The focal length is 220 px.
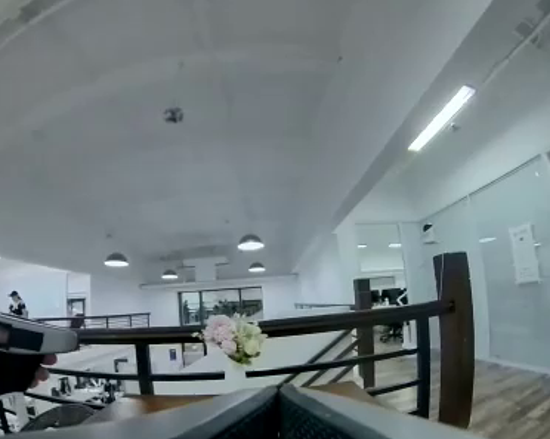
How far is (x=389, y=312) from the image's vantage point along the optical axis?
36.33 inches

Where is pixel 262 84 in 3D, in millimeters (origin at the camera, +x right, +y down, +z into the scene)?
(-153, -1609, 2598)

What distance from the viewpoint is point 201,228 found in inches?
220.86

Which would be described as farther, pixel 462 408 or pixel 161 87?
pixel 161 87

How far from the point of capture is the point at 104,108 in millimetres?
2404

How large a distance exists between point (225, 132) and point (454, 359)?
3536 mm

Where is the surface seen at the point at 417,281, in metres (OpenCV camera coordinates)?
(2.471, 0.966, 3.329)

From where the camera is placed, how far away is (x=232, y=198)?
188.01 inches

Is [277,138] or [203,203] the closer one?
[277,138]

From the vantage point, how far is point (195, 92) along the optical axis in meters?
2.573

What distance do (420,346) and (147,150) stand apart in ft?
12.982

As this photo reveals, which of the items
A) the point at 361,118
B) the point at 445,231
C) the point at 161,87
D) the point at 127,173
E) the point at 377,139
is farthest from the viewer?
the point at 127,173

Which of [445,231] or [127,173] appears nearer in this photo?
[445,231]

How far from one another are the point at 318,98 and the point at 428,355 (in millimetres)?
2989

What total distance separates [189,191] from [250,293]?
13.770 ft

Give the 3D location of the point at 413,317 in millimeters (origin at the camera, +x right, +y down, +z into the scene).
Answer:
(697, 456, 924)

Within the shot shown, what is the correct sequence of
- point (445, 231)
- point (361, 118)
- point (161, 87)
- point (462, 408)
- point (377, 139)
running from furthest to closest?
point (445, 231) > point (161, 87) > point (361, 118) > point (377, 139) > point (462, 408)

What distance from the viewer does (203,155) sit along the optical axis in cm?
359.1

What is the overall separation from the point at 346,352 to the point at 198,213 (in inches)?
168.12

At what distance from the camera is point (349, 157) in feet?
7.337

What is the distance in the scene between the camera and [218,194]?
14.986ft

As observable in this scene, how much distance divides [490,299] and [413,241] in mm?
1643

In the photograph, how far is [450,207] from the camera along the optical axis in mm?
2991
